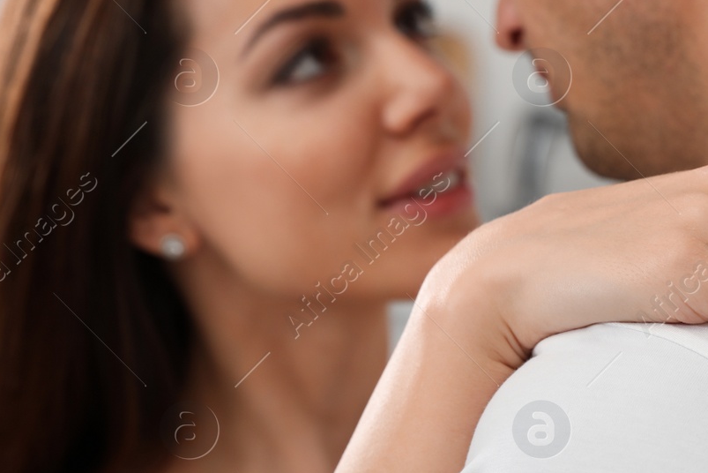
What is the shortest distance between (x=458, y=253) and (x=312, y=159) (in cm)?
57

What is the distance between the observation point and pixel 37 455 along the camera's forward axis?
46.6 inches

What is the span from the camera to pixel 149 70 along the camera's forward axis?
1.15 meters

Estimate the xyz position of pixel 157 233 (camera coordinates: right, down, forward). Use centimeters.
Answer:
(-21, 0, 121)

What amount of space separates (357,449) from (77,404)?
714mm

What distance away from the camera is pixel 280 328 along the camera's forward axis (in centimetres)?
124

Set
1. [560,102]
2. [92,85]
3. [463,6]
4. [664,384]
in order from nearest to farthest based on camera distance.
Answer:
[664,384] < [560,102] < [92,85] < [463,6]

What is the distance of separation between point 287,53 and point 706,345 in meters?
0.75

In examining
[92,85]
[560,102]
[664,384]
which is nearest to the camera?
[664,384]

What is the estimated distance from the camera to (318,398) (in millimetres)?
1260

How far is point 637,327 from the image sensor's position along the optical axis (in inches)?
18.2

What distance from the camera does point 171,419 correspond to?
1.23 metres

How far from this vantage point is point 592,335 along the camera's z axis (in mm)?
475

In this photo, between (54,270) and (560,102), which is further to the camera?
(54,270)

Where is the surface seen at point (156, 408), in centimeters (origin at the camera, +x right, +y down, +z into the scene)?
(-22, 19, 123)

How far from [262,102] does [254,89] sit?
0.05ft

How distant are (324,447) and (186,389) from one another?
0.56 ft

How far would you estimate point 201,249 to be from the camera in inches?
48.6

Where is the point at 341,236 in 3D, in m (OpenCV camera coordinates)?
(-0.01, 0.00, 1.14)

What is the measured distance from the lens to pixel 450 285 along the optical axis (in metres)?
0.54

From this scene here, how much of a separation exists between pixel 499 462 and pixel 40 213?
0.79m

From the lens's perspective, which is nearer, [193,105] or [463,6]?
[193,105]
